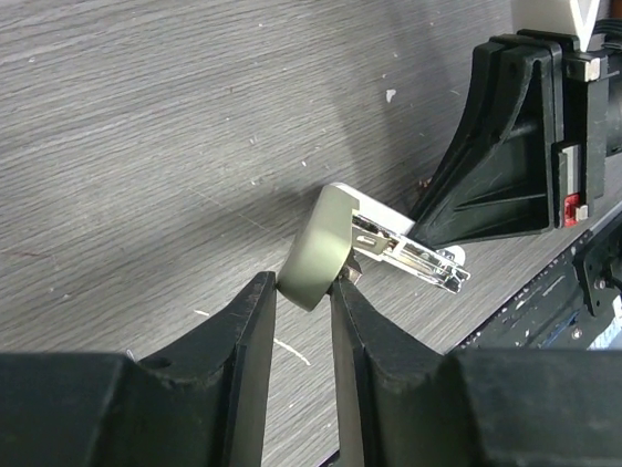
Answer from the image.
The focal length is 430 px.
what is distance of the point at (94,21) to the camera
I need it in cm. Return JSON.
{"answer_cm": 19.1}

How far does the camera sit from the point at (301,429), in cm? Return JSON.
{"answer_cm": 25.7}

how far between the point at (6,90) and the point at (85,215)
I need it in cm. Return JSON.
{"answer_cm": 5.9}

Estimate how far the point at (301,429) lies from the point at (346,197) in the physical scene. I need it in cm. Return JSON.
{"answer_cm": 14.5}

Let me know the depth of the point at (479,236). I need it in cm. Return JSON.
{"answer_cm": 25.1}

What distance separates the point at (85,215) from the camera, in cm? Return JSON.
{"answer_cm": 19.2}

